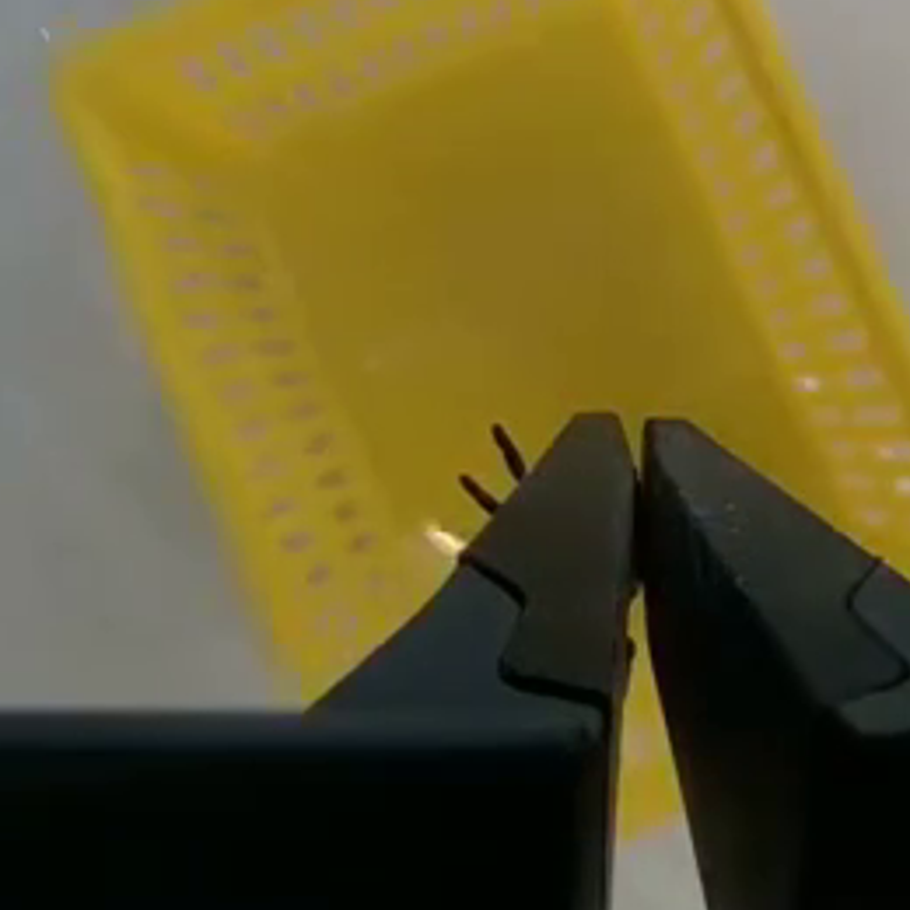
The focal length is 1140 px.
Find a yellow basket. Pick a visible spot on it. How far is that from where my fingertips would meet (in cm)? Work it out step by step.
Where the fingertips would meet: pixel (660, 481), depth ≈ 10.9 cm
Yellow basket: pixel (470, 190), depth ≈ 23.8 cm
Forward = object depth - fingertip depth = 23.8 - 10.9 = 12.9 cm
Right of the fingertips ≈ -2.7 cm
Down from the fingertips ≈ -3.9 cm
Distance = √(forward² + right² + down²) = √(12.9² + (-2.7)² + (-3.9)²) = 13.7 cm
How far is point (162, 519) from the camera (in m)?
0.23
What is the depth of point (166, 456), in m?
0.23
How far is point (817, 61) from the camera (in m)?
0.24
